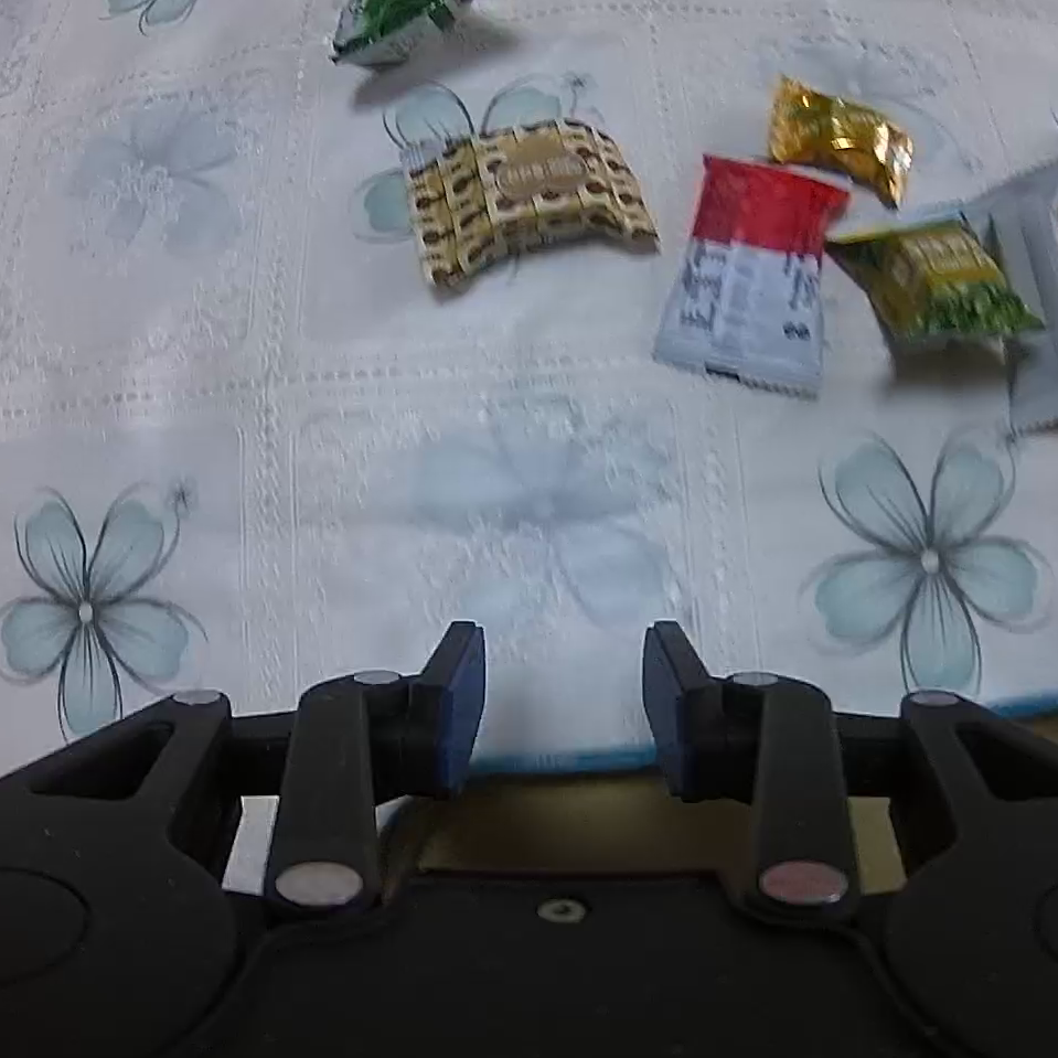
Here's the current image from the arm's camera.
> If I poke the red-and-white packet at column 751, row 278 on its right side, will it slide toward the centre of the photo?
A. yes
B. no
A.
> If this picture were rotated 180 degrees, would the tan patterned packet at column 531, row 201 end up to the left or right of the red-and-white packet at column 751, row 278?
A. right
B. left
A.
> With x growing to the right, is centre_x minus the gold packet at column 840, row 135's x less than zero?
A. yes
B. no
A.
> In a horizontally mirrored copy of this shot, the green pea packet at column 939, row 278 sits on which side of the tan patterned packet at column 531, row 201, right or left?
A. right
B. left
B.
